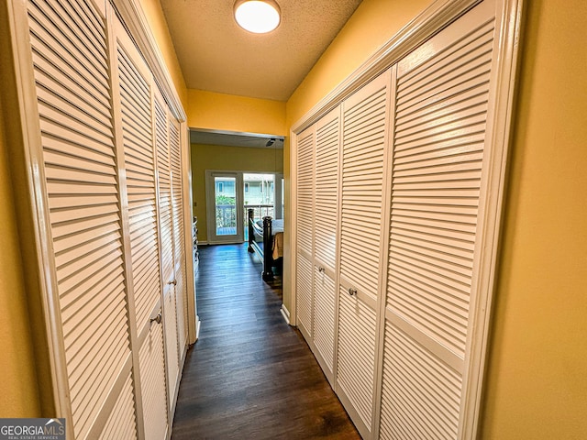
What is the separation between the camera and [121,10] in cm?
81

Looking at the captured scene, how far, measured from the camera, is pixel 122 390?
79 cm

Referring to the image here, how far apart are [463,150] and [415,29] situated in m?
0.52

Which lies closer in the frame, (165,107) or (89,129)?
(89,129)

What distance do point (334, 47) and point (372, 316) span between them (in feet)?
5.60

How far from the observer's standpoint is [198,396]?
1.71 metres

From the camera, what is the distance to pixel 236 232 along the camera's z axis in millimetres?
6582

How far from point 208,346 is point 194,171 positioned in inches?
185

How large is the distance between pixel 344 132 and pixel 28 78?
55.0 inches

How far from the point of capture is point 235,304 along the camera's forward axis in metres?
3.06

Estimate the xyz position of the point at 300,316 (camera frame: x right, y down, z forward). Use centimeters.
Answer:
(7, 102, 248)

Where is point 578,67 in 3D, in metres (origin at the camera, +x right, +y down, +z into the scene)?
(0.65, -0.35, 0.53)

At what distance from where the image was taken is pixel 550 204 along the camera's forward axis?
58 cm

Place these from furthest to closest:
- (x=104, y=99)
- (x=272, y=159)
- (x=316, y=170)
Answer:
(x=272, y=159)
(x=316, y=170)
(x=104, y=99)

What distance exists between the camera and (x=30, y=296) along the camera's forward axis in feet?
1.39

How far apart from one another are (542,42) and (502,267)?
0.59 m

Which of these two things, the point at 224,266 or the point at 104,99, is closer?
the point at 104,99

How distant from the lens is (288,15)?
1.33 m

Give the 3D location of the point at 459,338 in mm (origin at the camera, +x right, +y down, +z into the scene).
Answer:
(572, 411, 813)

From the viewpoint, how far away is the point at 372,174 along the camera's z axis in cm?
125

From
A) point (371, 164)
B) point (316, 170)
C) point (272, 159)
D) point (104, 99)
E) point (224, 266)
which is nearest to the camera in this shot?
point (104, 99)

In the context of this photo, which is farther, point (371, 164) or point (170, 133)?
point (170, 133)

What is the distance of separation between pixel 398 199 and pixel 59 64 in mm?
1166
